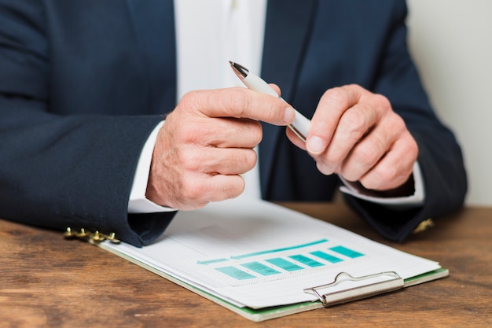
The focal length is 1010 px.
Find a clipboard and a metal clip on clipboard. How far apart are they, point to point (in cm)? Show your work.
Clipboard: at (265, 248), depth: about 87.5 cm
Metal clip on clipboard: at (356, 290), depth: about 77.8 cm
Offset across the image: about 7.3 cm
Depth offset = 87.5 - 77.8 = 9.7 cm
Straight-line distance = sqrt(offset across the image^2 + depth offset^2) = sqrt(7.3^2 + 9.7^2) = 12.1 cm
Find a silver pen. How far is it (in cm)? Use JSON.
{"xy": [268, 90], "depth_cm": 83.7}
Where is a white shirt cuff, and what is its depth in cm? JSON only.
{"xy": [143, 179], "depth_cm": 87.9}
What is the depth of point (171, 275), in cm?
80.5
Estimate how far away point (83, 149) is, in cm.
92.5
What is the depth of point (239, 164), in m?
0.845
